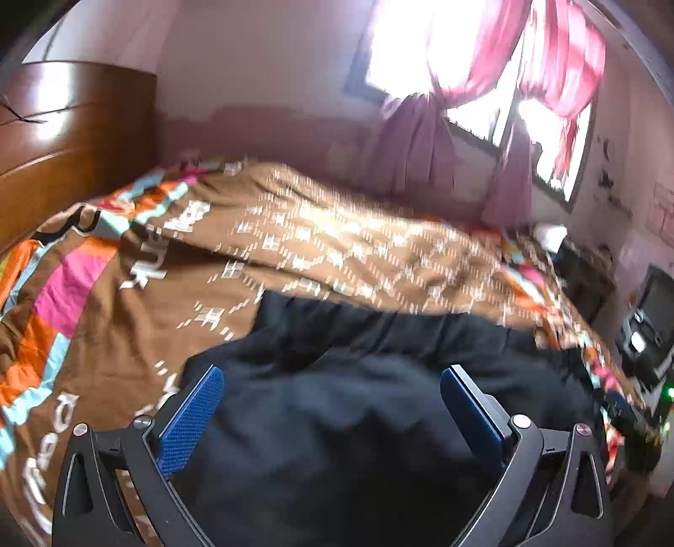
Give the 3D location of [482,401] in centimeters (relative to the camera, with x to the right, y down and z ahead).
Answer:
(5.6, 4.1, 8.0)

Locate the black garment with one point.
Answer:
(337, 412)

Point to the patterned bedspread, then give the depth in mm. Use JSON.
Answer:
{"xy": [126, 303], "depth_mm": 264}

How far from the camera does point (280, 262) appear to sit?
0.356m

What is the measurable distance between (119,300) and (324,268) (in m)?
0.308

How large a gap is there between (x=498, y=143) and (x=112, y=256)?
165.0cm

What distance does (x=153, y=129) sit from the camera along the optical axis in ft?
2.610

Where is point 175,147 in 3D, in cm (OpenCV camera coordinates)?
(-73.4, -68.0, 90.4)

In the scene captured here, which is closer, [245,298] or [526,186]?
[245,298]

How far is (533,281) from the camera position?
87.0 cm

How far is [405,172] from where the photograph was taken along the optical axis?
1005 mm

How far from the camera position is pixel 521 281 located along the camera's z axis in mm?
846

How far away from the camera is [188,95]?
77.5cm

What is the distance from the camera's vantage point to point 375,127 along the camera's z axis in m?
0.935

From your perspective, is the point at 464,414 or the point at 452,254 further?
the point at 452,254

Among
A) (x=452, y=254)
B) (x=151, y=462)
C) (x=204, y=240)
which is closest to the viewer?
(x=151, y=462)

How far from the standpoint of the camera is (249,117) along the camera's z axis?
0.900 m

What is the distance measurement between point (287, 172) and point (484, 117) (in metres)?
1.158

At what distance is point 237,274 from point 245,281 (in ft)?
0.065
